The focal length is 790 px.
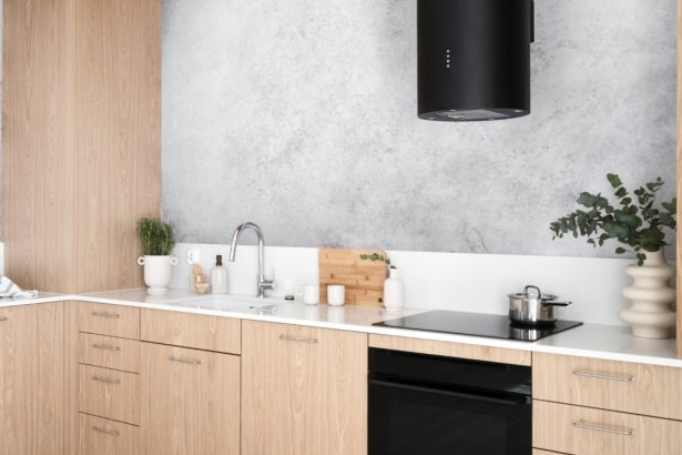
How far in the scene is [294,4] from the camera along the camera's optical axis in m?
3.80

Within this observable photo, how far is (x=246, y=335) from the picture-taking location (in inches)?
125

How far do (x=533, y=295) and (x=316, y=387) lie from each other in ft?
2.87

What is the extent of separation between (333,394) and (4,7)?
274 cm

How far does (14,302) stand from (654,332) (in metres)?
2.67

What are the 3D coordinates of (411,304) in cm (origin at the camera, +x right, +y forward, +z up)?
(30, 336, -33)

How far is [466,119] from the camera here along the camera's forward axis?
3.03 meters

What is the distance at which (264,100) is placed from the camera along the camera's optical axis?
391 cm

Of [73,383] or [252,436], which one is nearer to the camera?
[252,436]

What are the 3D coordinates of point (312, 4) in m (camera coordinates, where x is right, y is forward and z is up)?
(-0.14, 3.74, 1.06)

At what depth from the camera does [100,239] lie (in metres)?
4.00

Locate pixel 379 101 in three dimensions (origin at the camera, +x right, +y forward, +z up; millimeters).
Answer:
(173, 3515, 561)

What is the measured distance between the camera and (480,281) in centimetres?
318

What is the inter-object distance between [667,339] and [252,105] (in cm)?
226

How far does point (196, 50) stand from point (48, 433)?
6.72 feet

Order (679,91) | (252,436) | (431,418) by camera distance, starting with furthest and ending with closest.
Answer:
(252,436) > (431,418) > (679,91)

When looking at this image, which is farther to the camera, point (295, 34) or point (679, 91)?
point (295, 34)

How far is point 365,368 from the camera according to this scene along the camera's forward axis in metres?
2.84

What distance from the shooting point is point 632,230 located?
2581 millimetres

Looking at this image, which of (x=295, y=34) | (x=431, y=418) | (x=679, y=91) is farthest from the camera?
(x=295, y=34)

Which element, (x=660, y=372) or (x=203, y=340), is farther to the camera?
(x=203, y=340)

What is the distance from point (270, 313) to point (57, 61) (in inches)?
68.7

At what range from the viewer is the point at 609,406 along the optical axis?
2.35 meters
